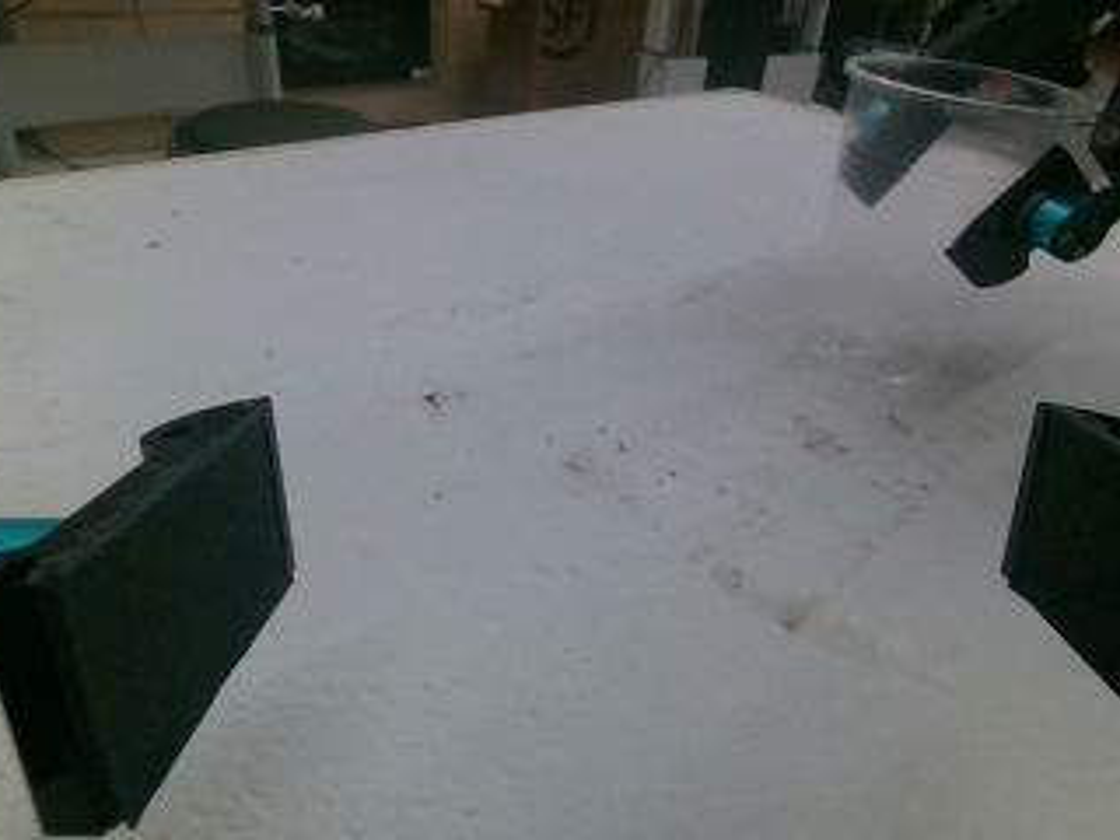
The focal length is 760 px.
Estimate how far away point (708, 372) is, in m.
0.257
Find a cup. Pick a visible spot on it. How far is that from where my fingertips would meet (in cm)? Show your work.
Where the fingertips would meet: at (642, 470), depth ≈ 11.4 cm
Cup: at (957, 124), depth ≈ 22.1 cm
Forward = object depth - fingertip depth = 22.1 - 11.4 = 10.7 cm
Right of the fingertips ≈ 10.1 cm
Down from the fingertips ≈ -9.4 cm
Total distance = sqrt(forward^2 + right^2 + down^2) = sqrt(10.7^2 + 10.1^2 + (-9.4)^2) = 17.5 cm
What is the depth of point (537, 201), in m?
0.380
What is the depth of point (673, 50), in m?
2.159
